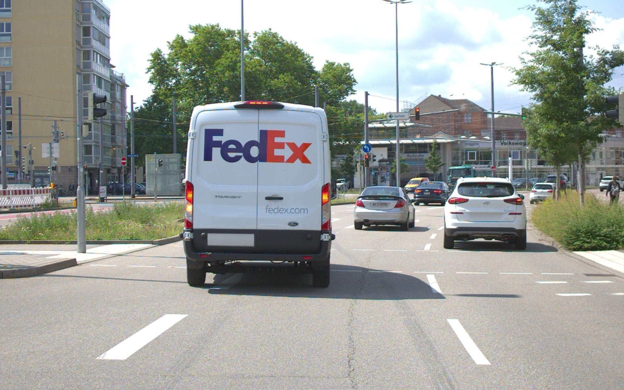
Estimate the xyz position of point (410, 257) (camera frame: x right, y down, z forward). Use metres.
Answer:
(1.96, 1.23, 22.23)

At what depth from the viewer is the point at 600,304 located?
14.0m

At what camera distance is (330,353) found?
991 centimetres

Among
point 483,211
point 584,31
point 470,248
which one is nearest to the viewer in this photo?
point 483,211

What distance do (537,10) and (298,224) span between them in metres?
18.3

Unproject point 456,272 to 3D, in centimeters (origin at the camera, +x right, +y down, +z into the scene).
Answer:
(243, 130, 1880)

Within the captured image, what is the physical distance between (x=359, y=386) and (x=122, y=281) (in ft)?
28.5

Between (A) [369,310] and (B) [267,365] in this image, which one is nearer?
(B) [267,365]

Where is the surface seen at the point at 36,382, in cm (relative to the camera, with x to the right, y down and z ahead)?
(-204, 138, 828)

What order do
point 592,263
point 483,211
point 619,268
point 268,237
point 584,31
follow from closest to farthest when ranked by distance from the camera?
point 268,237, point 619,268, point 592,263, point 483,211, point 584,31

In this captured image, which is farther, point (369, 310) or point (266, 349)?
point (369, 310)

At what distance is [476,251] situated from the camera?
2480cm

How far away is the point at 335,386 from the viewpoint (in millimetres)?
8374

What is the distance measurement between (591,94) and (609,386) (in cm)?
2195

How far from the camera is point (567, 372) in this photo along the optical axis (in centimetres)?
906

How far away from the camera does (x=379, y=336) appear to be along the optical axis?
10946 millimetres

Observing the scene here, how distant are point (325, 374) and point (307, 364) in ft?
1.38

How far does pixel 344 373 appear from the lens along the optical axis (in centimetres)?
897

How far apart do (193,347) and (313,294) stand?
16.0 feet

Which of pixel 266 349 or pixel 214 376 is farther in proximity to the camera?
pixel 266 349

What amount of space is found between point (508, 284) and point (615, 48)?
48.6 feet

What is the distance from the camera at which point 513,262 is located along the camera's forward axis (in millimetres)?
21293

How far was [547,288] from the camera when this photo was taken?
53.0 ft
